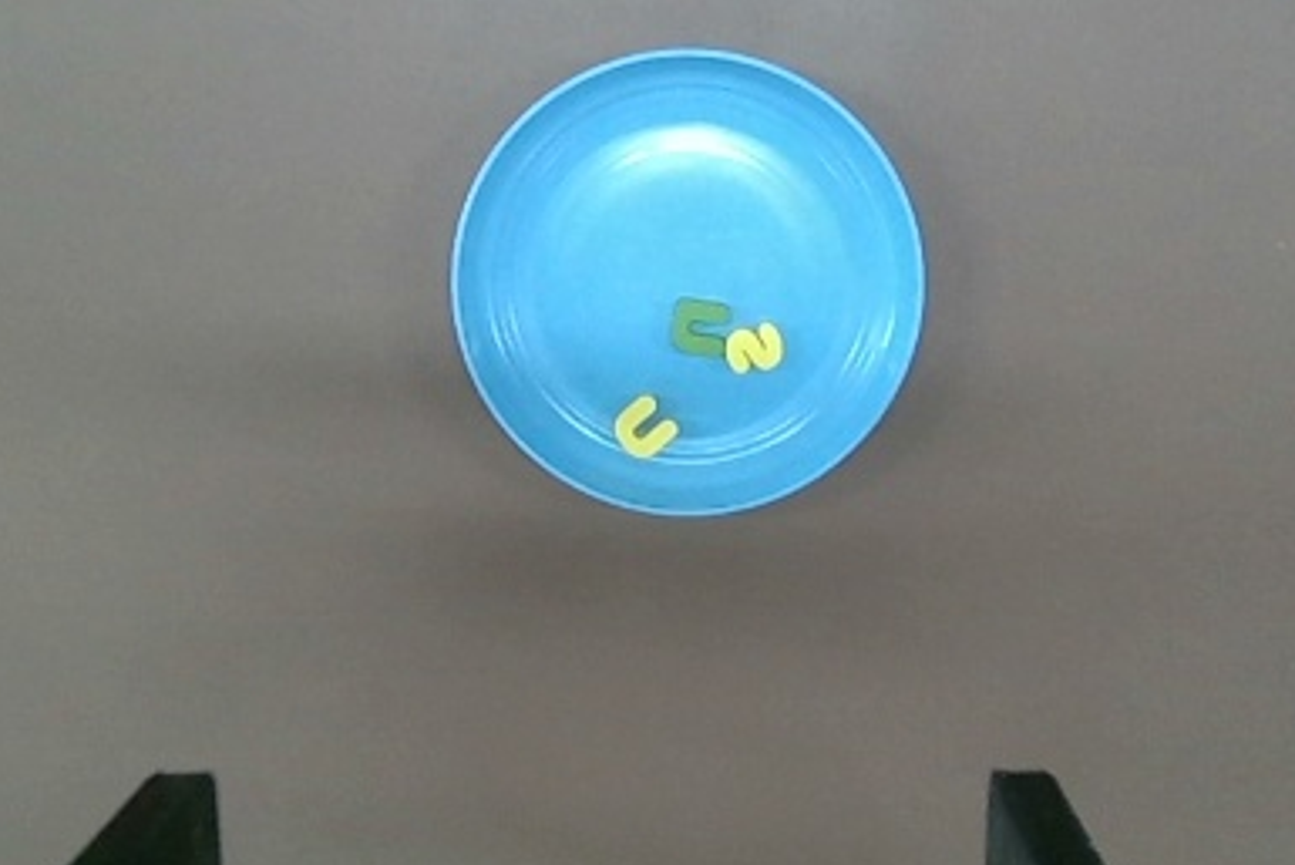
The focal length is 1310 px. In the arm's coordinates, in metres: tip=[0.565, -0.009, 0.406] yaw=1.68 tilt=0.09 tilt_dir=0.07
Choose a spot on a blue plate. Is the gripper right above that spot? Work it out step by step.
Blue plate: at (691, 267)
Going straight down, the gripper lands at: (669, 281)
Gap right in the image: about 0.010 m
Gap up in the image: about 0.006 m
Image right, in the arm's axes = (cos(yaw), sin(yaw)) = (cos(1.68), sin(1.68)) = (-0.109, 0.994)
Image up, in the arm's axes = (-sin(yaw), cos(yaw)) = (-0.994, -0.109)
Move = gap right * image right + gap up * image up = 0.010 * (-0.109, 0.994) + 0.006 * (-0.994, -0.109) = (-0.007, 0.009) m
Target = tip + move = (0.565, -0.009) + (-0.007, 0.009) = (0.558, 0.000) m
Length of the move = sqrt((-0.007)^2 + 0.009^2) = 0.011 m
Lined up (within 0.02 m)? 0.011 < 0.02, so yes
